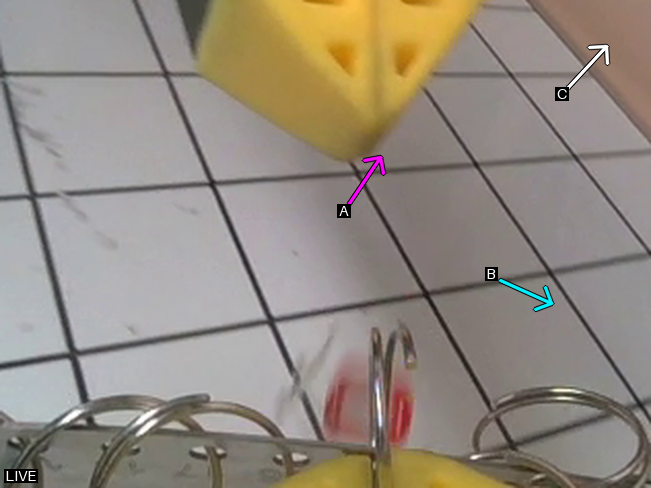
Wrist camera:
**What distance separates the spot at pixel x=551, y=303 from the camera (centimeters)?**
roughly 50.5 cm

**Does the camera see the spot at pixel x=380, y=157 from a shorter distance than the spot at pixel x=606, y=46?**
yes

